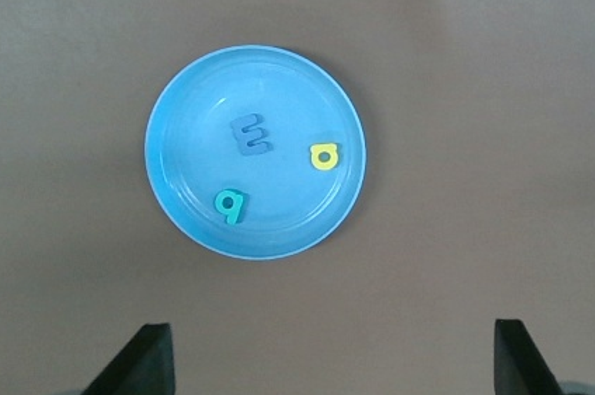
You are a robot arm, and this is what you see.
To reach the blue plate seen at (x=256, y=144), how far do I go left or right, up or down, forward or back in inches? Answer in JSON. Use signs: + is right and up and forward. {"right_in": -3.8, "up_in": 0.6, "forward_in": 13.6}
